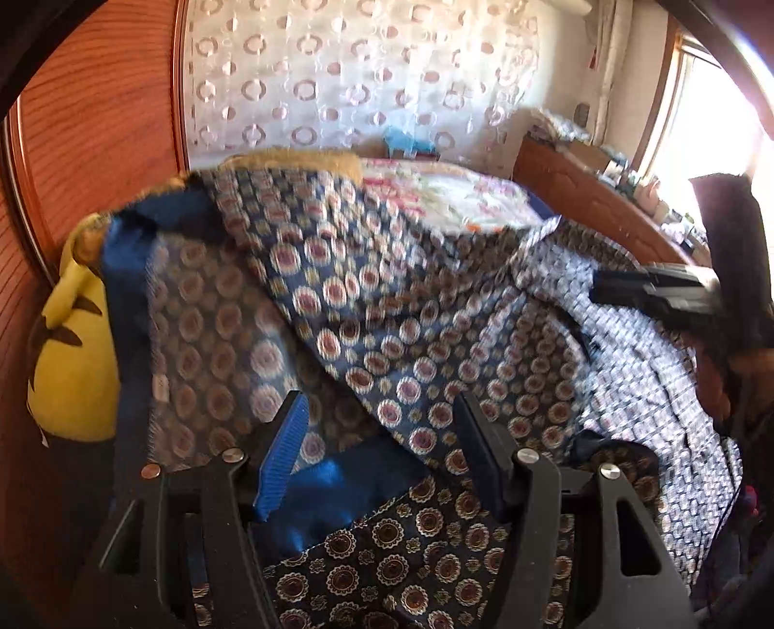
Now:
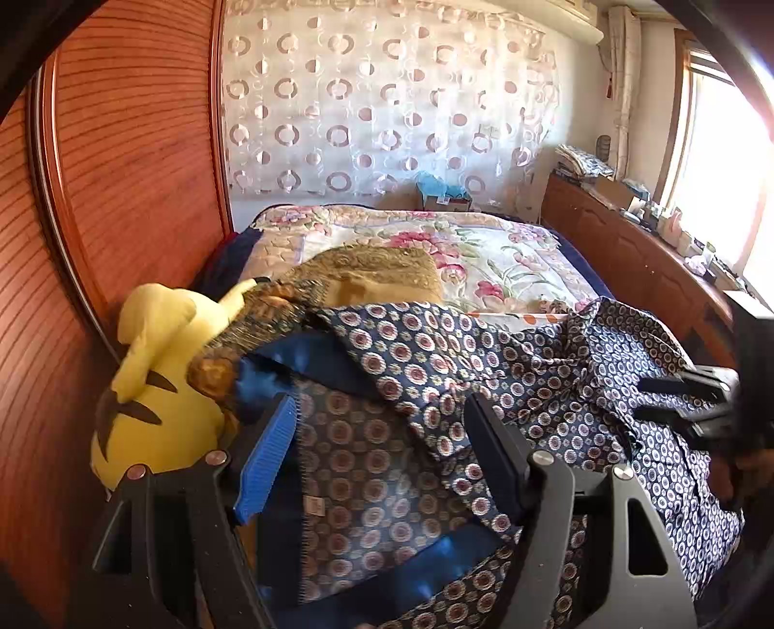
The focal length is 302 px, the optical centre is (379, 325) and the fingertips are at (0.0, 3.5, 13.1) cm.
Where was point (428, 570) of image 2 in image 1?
[303, 515]
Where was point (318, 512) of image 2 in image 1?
[163, 396]
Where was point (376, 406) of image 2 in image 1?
[231, 253]
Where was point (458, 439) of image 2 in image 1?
[337, 301]
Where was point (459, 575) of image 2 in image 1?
[348, 523]
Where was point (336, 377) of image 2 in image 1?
[197, 229]
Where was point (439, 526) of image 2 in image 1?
[324, 446]
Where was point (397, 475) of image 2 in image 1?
[250, 342]
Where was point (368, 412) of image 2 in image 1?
[223, 261]
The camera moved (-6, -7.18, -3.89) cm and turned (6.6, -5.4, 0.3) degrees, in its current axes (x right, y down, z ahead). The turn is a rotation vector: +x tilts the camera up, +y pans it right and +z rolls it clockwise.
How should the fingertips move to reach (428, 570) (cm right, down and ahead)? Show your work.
Match in image 1: (303, 515)
Lens distortion: too large to triangulate
Depth by eye ≈ 15.4 cm
Right of the camera ≈ 3.4 cm
Down from the camera ≈ 16.9 cm
Offset = (right, down, depth) − fingertips = (3.4, 16.9, 15.4) − (0.0, 3.5, 13.1) = (3.4, 13.4, 2.3) cm
Is that point where the fingertips would close? no
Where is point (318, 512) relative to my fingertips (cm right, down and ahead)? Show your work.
Match in image 1: (163, 396)
Lens distortion: too large to triangulate
Depth by eye ≈ 16.8 cm
Right of the camera ≈ -4.0 cm
Down from the camera ≈ 12.3 cm
Offset = (right, down, depth) − fingertips = (-4.0, 12.3, 16.8) − (0.0, 3.5, 13.1) = (-4.0, 8.8, 3.7) cm
Is that point where the fingertips would close? no
